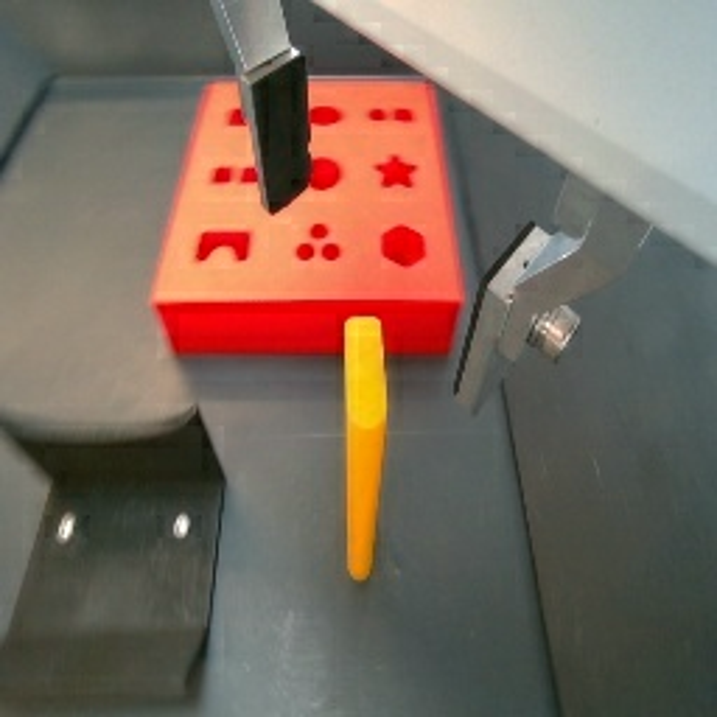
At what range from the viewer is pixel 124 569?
0.276 metres

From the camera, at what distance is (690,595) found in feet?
0.703

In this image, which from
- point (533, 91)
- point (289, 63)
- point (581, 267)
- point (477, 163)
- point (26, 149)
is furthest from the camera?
point (26, 149)

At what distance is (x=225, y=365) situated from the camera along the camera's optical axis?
1.166 ft

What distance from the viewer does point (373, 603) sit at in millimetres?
275

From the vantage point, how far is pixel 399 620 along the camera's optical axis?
27.1 centimetres

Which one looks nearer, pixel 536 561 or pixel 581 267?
pixel 581 267

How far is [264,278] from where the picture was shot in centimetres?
32.9

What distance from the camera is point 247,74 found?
0.135 metres

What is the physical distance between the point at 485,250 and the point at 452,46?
340 mm

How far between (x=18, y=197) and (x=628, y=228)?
0.549 meters

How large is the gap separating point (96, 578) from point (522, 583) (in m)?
0.272

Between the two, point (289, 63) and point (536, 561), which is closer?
point (289, 63)

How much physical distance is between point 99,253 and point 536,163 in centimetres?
40.6

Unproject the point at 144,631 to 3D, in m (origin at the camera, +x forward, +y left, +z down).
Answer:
(0.258, 0.123, 0.122)

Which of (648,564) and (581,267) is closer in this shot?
(581,267)

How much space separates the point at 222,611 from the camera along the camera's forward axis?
272 millimetres

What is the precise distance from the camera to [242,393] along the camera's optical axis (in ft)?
1.127

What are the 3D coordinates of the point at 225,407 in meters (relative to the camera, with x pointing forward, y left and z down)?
(0.338, 0.096, 0.028)

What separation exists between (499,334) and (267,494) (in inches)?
9.00

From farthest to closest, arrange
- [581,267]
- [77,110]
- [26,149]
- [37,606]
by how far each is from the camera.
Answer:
1. [77,110]
2. [26,149]
3. [37,606]
4. [581,267]

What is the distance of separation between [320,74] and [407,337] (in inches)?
13.38

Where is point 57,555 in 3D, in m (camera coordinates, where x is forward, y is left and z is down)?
(0.280, 0.189, 0.096)
